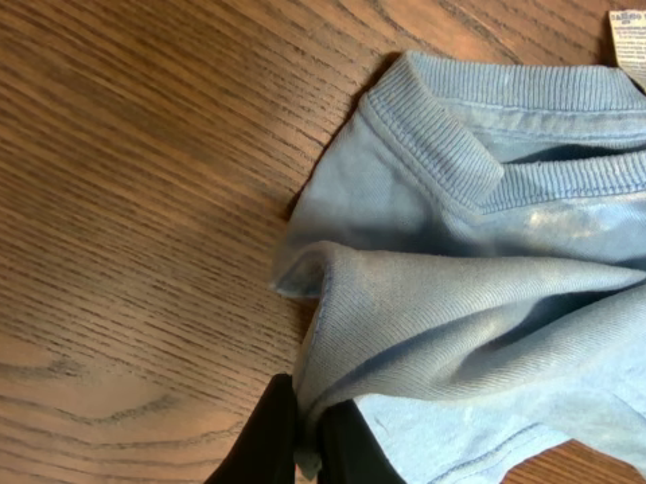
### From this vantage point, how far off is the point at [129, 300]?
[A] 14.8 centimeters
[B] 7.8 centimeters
A

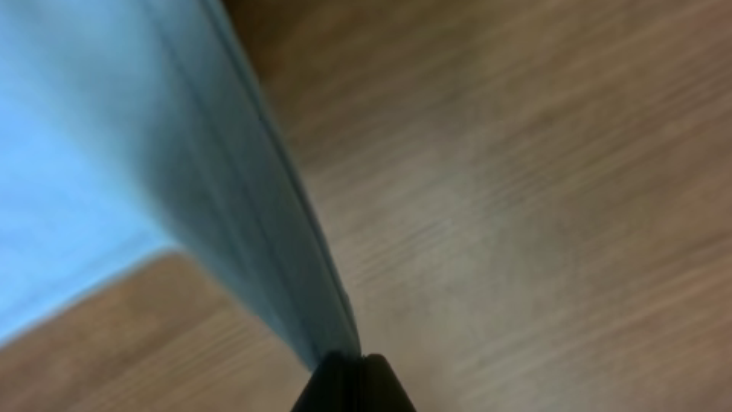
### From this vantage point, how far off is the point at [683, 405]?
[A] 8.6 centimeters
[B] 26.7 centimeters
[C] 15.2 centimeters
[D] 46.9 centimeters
B

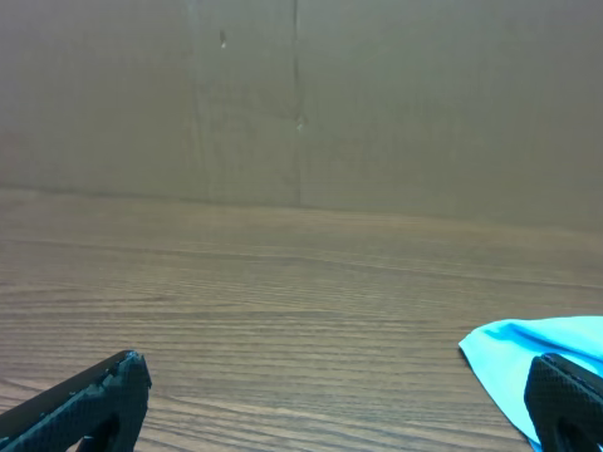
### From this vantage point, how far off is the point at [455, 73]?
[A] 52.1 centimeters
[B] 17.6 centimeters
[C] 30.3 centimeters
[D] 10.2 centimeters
A

